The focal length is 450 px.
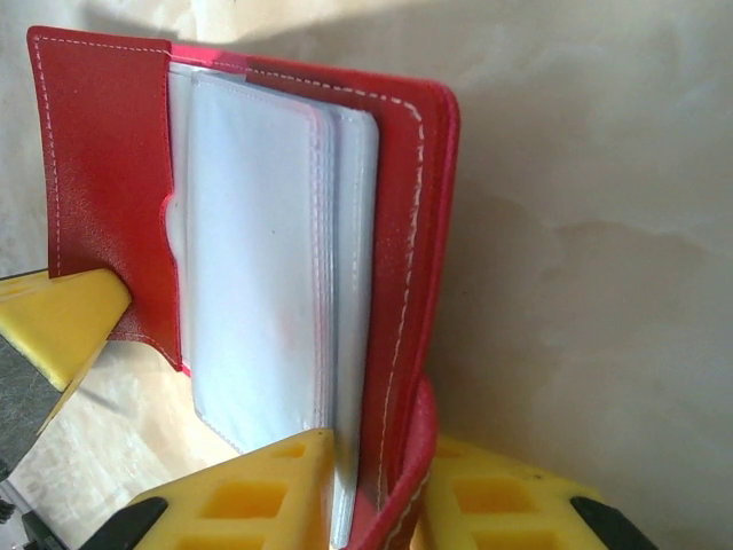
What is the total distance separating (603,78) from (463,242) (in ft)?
0.105

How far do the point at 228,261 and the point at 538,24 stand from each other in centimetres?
7.8

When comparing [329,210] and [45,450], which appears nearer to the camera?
[329,210]

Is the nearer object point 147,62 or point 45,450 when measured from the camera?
point 147,62

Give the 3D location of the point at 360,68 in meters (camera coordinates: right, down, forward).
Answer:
(-0.001, -0.040, 0.085)

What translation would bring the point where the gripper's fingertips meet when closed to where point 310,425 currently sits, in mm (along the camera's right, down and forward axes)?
(-13, -4, 4)

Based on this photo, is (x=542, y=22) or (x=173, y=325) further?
(x=173, y=325)

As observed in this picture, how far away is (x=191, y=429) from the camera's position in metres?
0.171

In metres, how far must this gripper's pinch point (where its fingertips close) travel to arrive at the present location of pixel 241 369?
0.040

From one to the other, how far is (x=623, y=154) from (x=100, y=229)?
0.511 feet

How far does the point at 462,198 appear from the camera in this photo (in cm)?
7.8

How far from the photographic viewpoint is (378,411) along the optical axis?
8.7cm

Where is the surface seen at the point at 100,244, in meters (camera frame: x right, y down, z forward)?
(-0.092, -0.012, 0.155)

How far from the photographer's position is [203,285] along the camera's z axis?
11.7 centimetres

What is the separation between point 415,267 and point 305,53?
5.3 cm

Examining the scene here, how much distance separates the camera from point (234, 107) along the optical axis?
0.091 metres

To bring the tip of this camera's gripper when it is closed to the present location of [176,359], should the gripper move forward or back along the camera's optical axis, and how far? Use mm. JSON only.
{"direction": "forward", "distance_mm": 65}

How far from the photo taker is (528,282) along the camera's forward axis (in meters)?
0.074

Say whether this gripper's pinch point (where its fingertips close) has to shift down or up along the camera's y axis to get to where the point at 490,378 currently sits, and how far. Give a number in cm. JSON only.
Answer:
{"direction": "up", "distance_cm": 1.7}

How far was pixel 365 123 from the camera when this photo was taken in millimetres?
71

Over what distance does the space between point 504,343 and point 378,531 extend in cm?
3.7

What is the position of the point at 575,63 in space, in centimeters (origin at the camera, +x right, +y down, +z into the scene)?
(2.9, -3.0, 6.2)

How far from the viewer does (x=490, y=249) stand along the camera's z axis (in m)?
0.077

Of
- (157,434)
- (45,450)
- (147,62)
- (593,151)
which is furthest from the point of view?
(45,450)

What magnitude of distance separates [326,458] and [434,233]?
0.047 m

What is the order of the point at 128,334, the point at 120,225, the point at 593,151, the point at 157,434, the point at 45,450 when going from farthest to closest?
the point at 45,450, the point at 157,434, the point at 128,334, the point at 120,225, the point at 593,151

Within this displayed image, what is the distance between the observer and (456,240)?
81 millimetres
